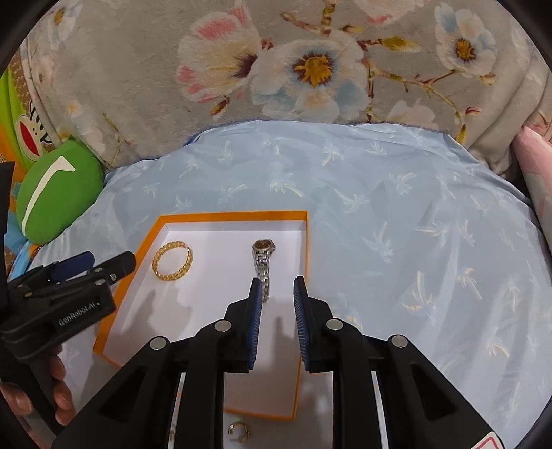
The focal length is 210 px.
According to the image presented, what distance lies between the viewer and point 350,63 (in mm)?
262

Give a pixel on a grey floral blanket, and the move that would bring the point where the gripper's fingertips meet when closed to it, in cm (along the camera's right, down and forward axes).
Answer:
(311, 69), offset (5.6, -31.2, 15.3)

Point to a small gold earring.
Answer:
(240, 432)

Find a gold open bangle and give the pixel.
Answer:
(173, 261)

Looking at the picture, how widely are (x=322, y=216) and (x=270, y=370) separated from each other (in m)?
0.188

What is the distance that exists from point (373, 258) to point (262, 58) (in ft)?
1.164

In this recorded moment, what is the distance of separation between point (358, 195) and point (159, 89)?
42.4 centimetres

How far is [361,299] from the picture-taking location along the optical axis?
18.7 centimetres

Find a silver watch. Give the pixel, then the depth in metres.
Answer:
(263,264), 0.218 metres

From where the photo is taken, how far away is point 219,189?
0.332 m

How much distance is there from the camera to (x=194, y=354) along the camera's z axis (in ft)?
0.191

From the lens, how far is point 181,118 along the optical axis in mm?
381

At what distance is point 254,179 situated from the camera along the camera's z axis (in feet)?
1.066

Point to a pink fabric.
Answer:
[538, 166]

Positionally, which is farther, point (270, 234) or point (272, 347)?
point (270, 234)

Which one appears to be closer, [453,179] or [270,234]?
[270,234]

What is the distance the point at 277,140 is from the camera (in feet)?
1.134

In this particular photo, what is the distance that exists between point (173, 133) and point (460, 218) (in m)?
0.579

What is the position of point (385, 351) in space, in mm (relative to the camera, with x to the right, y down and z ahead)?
(39, 42, 61)

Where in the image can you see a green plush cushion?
[59,193]

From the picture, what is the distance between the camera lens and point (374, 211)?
0.254m

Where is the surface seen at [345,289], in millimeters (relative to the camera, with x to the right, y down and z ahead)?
(67, 56, 197)

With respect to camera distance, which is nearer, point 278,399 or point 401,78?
point 278,399
